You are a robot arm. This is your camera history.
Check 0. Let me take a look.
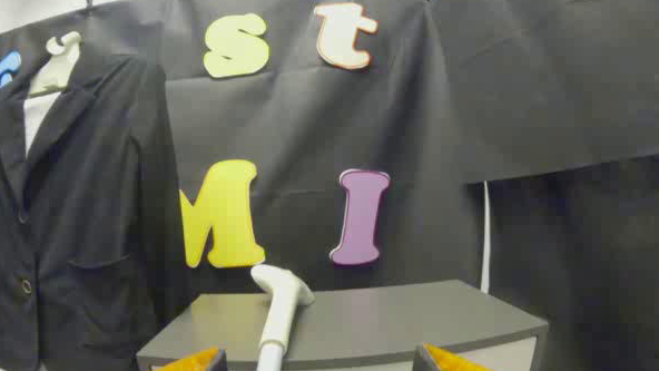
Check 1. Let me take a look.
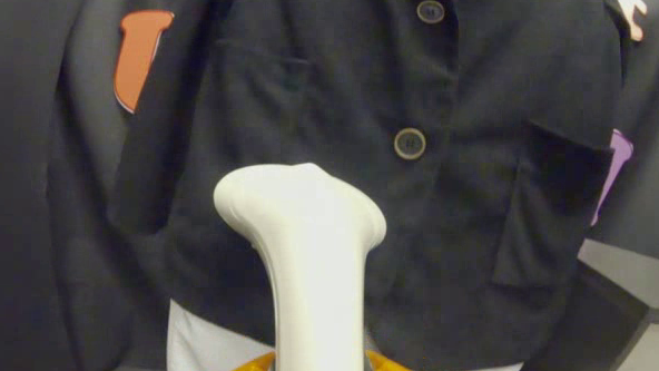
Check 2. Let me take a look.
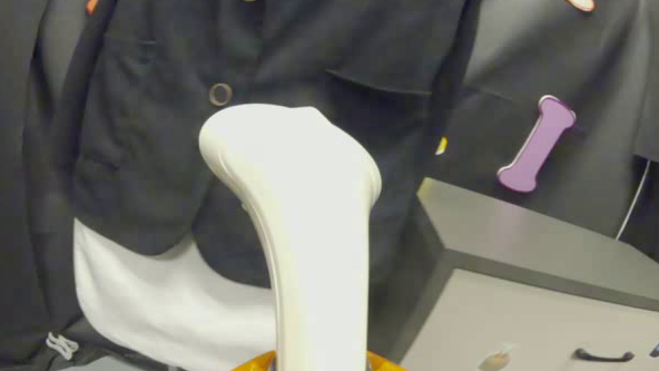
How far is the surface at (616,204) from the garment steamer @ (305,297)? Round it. It comes to 103 cm.
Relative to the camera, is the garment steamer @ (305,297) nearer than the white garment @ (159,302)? Yes.
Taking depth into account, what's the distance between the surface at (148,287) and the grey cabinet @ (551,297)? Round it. I get 41 cm.
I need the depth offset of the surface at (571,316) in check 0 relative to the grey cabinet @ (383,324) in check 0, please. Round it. Looks like 19 cm.
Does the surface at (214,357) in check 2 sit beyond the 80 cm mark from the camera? No.
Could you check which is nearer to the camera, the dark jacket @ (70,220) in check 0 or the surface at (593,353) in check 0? The dark jacket @ (70,220) in check 0 is closer.
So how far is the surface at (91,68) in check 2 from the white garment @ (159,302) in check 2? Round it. Estimated: 31 cm.
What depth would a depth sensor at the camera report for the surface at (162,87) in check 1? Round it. Roughly 25 cm.
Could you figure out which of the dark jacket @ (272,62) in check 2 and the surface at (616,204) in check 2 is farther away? That would be the surface at (616,204) in check 2.
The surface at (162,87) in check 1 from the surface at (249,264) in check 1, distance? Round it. Close to 17 cm.
